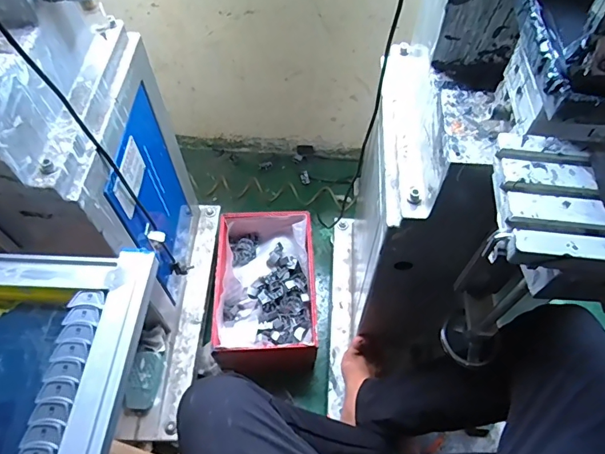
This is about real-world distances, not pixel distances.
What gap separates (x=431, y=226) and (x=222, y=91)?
36.58 inches

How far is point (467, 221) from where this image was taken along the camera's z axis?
1.842 ft

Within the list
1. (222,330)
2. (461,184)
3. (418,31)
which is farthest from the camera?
(222,330)

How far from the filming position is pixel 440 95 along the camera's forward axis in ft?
1.746

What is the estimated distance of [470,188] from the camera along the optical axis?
499 millimetres

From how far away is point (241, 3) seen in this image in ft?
3.513

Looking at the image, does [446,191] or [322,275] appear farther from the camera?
[322,275]

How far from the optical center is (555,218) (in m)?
0.332

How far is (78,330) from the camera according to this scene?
482 mm

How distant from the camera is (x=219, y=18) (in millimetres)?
1110

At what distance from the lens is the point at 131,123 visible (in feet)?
2.541

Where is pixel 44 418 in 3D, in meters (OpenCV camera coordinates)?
(-0.242, 0.181, 0.436)

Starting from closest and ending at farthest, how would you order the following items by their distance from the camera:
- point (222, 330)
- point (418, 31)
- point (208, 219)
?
point (418, 31) → point (222, 330) → point (208, 219)

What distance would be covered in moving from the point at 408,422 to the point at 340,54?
2.940ft

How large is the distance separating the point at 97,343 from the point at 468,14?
560 mm

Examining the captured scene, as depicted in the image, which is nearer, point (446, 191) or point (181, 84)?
point (446, 191)

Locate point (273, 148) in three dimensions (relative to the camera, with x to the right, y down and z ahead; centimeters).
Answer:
(-9.3, -26.0, 148.9)

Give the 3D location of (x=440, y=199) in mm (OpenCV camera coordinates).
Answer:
(167, -34, 529)

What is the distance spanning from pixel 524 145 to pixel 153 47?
1.080 m

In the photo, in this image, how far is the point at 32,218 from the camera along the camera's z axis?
25.83 inches

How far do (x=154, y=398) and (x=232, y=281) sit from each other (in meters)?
0.321

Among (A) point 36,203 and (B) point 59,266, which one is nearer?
(B) point 59,266

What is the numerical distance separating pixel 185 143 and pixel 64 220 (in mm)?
923
